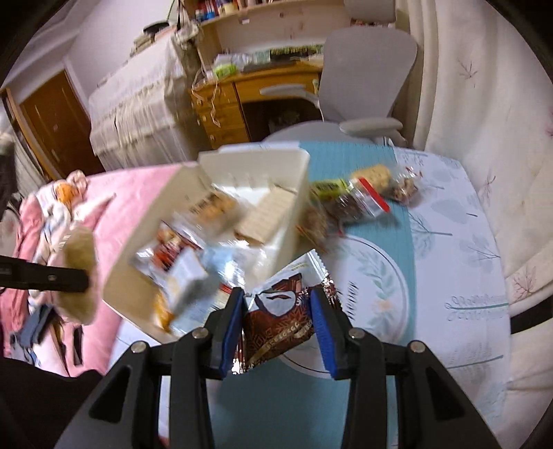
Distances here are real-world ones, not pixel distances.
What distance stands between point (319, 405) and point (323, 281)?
178 mm

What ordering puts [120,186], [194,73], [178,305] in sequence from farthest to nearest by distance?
1. [194,73]
2. [120,186]
3. [178,305]

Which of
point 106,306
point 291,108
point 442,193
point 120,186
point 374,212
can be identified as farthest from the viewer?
point 291,108

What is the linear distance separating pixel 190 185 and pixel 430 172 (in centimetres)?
52.0

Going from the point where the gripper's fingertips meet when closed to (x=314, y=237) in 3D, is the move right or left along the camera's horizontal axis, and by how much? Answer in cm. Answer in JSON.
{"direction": "right", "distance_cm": 4.7}

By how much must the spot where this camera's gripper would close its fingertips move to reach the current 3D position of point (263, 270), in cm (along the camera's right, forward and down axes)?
(-2.0, 14.9, 0.7)

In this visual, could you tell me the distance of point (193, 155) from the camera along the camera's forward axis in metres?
1.406

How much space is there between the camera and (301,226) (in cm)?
28.1

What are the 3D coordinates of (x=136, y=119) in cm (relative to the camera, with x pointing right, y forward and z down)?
(-108.6, 116.8, -91.2)

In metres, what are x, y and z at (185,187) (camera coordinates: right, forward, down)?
(-0.183, 0.384, -0.101)

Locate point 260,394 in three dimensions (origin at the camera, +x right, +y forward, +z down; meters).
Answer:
(-0.021, 0.204, 0.190)

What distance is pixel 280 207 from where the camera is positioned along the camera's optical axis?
0.351m

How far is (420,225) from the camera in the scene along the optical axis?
297 mm

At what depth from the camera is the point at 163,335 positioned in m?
0.220

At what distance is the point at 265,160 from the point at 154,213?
215mm

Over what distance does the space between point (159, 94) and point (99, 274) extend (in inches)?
47.69

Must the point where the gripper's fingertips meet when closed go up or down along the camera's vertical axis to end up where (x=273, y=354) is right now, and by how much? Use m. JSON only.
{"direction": "down", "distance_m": 0.031}

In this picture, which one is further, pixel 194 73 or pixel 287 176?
pixel 194 73

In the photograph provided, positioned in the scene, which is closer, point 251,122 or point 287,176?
point 287,176

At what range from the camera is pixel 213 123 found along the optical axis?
1233mm

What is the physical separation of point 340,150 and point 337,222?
224 millimetres

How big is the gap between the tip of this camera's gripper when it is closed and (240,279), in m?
0.142

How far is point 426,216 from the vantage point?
30.4 cm

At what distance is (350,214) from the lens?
1.012 ft

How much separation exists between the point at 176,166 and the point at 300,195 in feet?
2.379

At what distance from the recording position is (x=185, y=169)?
14.85 inches

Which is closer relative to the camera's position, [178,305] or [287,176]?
[178,305]
